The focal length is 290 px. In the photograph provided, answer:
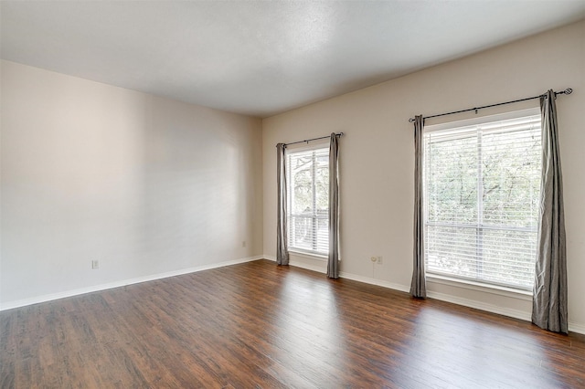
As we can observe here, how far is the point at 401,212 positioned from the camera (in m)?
4.12

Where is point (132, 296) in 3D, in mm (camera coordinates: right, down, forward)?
(-2145, 1371, 3939)

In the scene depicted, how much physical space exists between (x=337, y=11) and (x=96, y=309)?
13.7 ft

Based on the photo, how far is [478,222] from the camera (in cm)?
346

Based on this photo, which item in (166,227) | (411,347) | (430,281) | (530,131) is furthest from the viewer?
(166,227)

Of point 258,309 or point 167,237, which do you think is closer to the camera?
point 258,309

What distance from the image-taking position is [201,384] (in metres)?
2.08

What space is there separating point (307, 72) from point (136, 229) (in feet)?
11.5

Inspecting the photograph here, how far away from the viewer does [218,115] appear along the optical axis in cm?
568

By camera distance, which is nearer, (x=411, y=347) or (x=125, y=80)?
(x=411, y=347)

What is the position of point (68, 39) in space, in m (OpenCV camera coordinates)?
(-2.35, -1.62, 3.06)

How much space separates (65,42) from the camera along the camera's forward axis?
3117mm

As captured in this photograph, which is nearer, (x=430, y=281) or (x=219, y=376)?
(x=219, y=376)

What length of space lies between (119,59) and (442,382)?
4.56m

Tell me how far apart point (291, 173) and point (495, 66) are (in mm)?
3598

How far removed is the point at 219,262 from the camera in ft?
18.5

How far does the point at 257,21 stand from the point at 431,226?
10.5 ft

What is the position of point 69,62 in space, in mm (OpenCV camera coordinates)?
(-2734, -1622, 3598)

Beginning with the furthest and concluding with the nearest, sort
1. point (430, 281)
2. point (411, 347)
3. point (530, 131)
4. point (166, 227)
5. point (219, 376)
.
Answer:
point (166, 227)
point (430, 281)
point (530, 131)
point (411, 347)
point (219, 376)

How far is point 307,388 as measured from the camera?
204 centimetres

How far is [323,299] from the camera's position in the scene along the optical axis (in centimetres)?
380

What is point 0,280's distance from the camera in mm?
3514

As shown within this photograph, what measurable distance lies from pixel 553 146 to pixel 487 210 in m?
0.89
